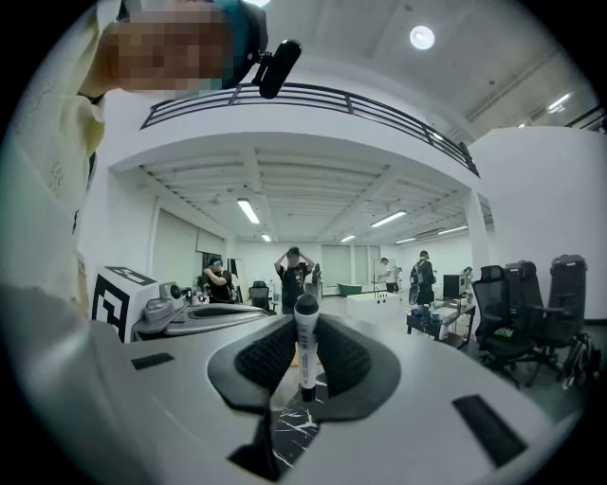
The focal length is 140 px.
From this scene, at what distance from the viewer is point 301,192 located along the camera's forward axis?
8.348 feet

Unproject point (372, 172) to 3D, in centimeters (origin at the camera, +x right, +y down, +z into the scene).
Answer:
(100.4, -109.4, 194.3)

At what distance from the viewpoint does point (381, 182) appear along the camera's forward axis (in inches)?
78.17

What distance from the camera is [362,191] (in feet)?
8.221

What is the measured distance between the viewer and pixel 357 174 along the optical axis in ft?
6.604

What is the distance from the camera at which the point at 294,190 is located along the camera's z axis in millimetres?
2464

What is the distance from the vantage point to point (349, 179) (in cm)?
214.7

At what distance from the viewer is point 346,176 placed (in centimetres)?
206.6

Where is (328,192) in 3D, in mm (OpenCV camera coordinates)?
(411, -959, 2552)

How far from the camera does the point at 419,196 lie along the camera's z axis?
2.516 m

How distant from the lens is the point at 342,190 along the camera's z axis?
2.492 m
